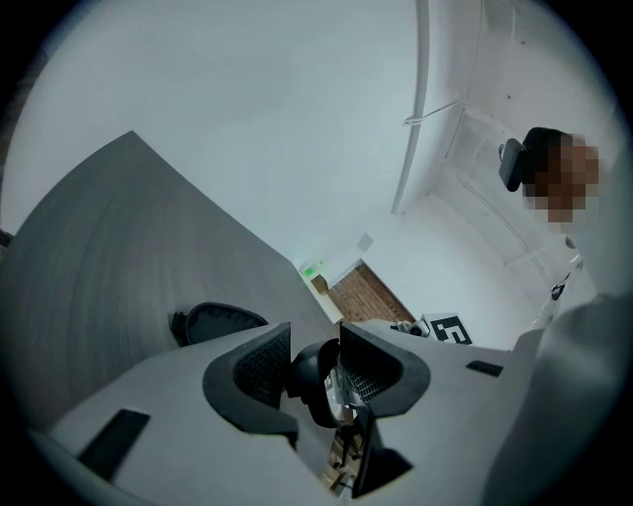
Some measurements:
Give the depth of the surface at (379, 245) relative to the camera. 183.0 cm.
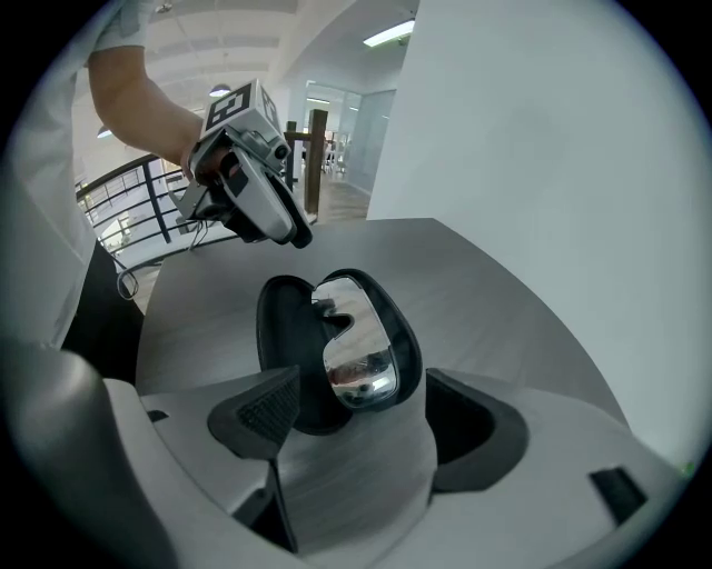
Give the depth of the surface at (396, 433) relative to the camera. 12.9 cm.
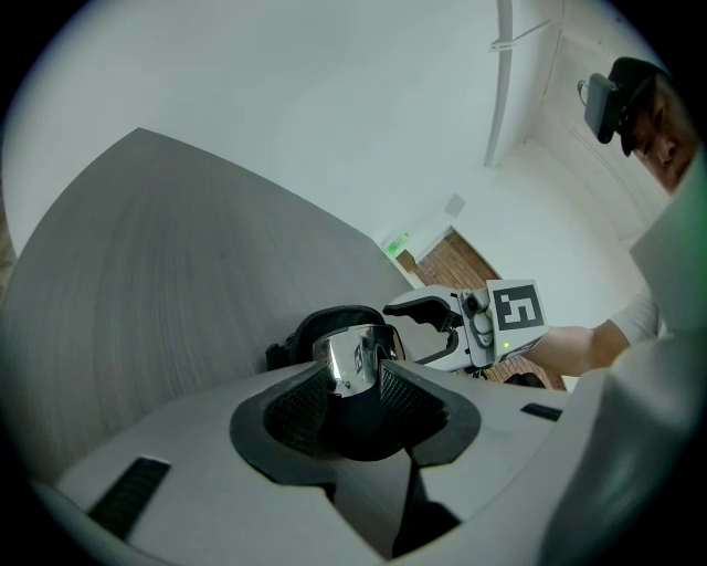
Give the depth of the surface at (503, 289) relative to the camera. 15.9 cm.
